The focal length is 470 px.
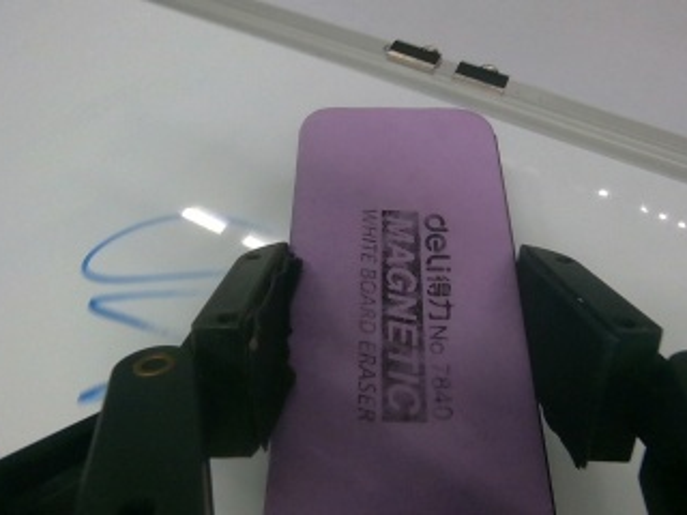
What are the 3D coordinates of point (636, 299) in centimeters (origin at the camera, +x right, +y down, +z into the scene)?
(8.1, 1.2, 12.7)

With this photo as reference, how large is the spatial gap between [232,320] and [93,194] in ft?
0.339

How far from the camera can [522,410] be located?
0.077m

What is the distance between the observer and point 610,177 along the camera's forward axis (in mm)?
145

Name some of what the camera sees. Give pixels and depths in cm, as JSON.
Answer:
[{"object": "purple whiteboard eraser", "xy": [417, 312], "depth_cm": 8.4}]

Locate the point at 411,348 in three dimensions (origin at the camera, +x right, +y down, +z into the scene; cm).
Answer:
(1.2, 1.6, 8.1)

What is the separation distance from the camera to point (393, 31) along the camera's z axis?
0.618 ft

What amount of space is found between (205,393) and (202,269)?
2.72 inches

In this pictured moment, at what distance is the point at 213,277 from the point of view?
13.2 centimetres

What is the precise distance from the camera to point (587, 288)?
0.242ft

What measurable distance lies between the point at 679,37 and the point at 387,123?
0.167 m

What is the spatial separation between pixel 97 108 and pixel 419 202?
128 mm

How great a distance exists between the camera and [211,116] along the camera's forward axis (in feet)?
0.522

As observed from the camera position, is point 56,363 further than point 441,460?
Yes

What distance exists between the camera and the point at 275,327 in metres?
0.077

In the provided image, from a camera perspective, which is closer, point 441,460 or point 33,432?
point 441,460

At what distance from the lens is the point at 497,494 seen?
7.2cm

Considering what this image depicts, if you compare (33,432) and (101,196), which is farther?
(101,196)
